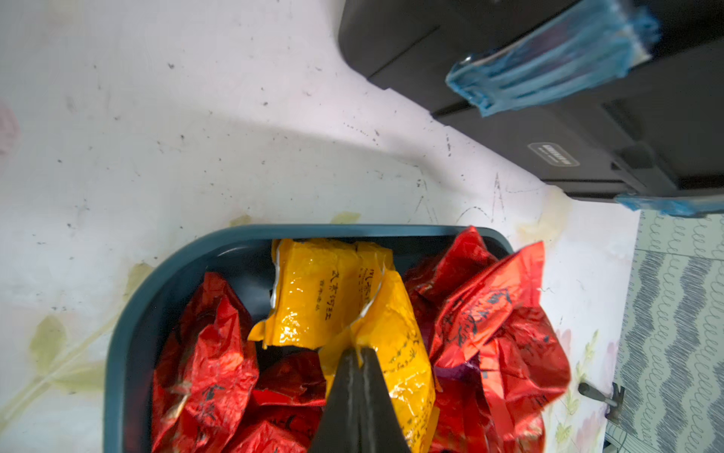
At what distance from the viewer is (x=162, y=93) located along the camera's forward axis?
5.51 inches

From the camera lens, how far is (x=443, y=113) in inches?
8.32

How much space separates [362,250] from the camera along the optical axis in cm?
16.9

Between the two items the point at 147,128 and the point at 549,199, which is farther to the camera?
the point at 549,199

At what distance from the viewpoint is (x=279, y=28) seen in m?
0.164

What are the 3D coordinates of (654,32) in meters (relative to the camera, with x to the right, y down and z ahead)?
(0.117, -0.069, 0.099)

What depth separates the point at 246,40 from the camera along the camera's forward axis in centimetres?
15.6

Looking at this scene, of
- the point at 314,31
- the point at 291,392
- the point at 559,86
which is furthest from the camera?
the point at 314,31

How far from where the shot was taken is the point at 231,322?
11.9 centimetres

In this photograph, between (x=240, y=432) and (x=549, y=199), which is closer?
(x=240, y=432)

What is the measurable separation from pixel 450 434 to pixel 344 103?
214 mm

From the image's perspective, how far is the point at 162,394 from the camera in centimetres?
11.7

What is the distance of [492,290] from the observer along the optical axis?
14.7 centimetres

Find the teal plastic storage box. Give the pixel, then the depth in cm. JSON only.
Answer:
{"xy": [129, 313], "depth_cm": 9.2}

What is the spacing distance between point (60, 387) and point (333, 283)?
0.150m

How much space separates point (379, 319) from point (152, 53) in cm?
17.4

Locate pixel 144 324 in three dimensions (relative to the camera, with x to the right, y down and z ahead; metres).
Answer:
(-0.083, 0.038, 0.099)

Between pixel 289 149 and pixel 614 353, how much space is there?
0.686m
